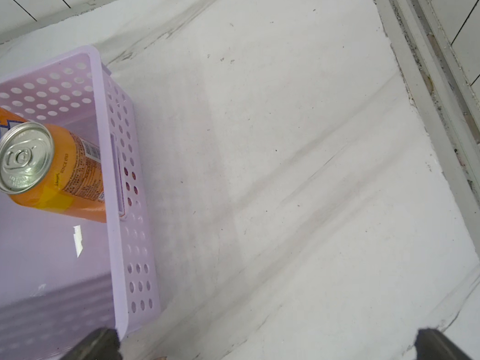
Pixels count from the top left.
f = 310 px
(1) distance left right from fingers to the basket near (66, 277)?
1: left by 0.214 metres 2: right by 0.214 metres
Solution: 1: left by 0.214 metres
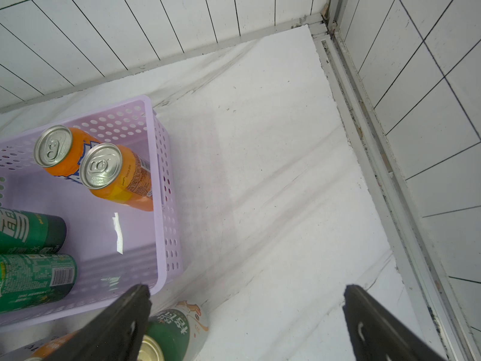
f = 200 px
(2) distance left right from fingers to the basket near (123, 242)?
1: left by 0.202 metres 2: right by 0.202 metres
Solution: 1: left by 0.202 metres
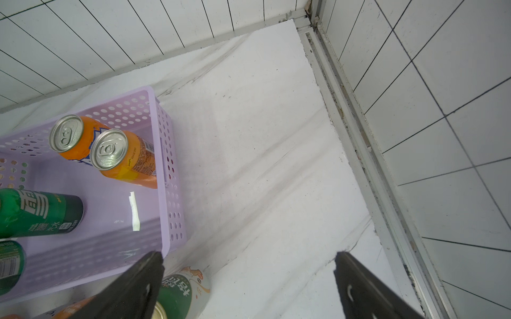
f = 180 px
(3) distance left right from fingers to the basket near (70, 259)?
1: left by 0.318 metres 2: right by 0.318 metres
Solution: 1: left by 0.318 metres
